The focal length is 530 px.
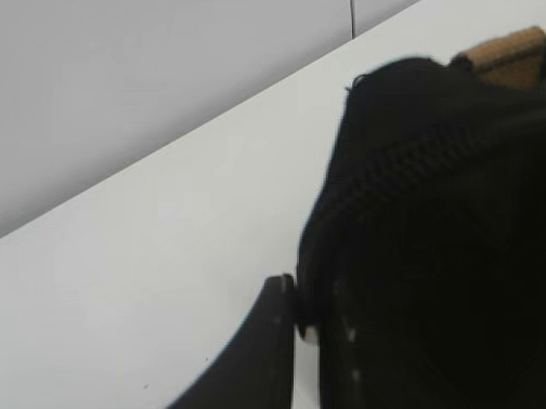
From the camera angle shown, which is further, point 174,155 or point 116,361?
point 174,155

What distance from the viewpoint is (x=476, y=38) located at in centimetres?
50.0

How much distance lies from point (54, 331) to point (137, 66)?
0.193 m

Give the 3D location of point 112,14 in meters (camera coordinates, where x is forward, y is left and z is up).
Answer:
(0.366, 0.110, 0.130)

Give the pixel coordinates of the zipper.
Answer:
(438, 144)

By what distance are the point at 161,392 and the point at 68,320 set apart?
7.9 centimetres

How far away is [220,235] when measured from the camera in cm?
36.1

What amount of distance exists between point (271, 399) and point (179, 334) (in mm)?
248

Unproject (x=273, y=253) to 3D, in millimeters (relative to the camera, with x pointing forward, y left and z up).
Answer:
(345, 0, -32)

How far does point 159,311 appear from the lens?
324 millimetres

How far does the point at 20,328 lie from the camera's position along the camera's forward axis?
0.327 metres

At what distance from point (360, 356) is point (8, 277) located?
327 mm

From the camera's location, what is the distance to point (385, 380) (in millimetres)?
78

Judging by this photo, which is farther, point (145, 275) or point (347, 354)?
point (145, 275)

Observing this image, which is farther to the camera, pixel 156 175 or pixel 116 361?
pixel 156 175

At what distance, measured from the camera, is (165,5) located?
38.6cm

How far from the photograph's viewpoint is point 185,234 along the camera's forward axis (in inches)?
14.38

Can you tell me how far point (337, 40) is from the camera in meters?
0.519
